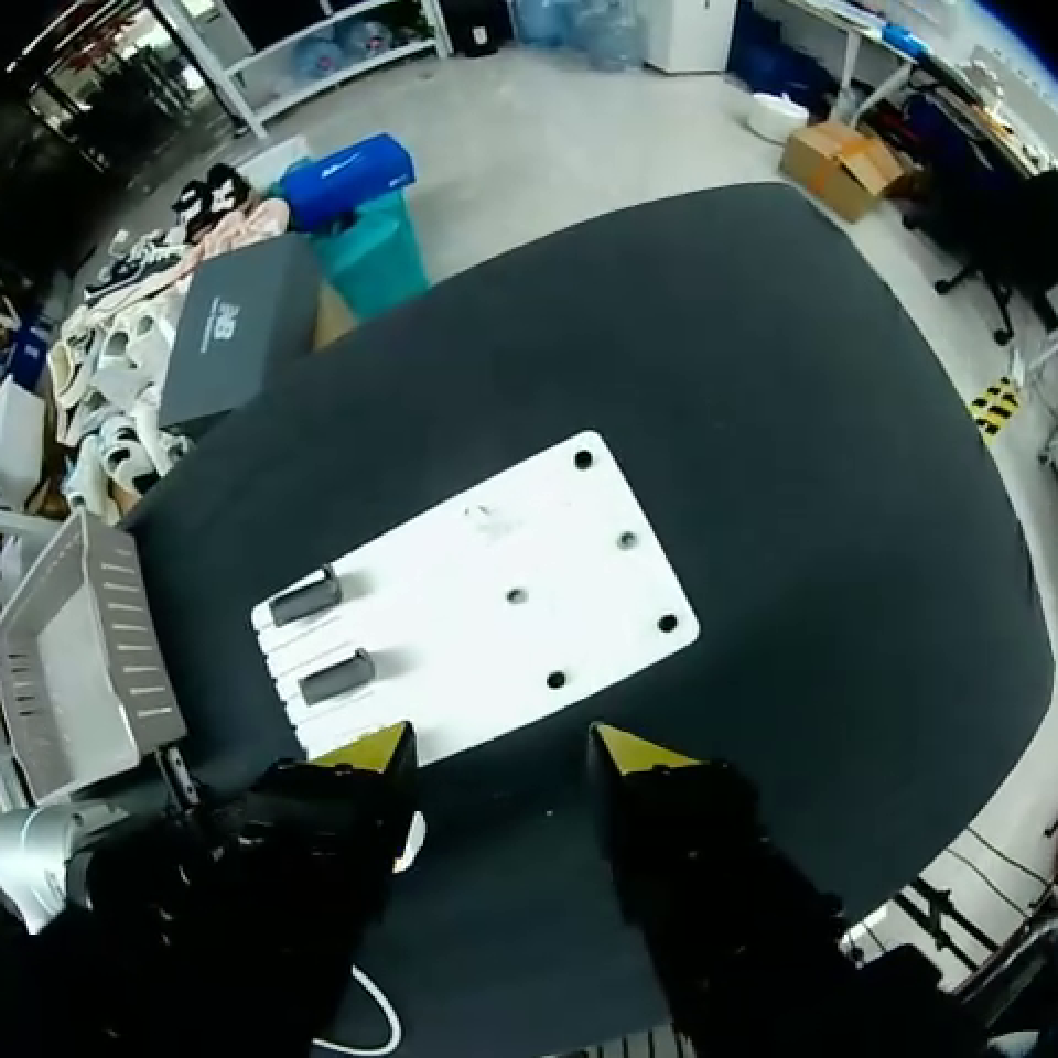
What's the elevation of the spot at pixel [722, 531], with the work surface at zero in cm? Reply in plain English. Its height is 0.0 cm.
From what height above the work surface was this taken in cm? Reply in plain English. The camera is at 31.2 cm.
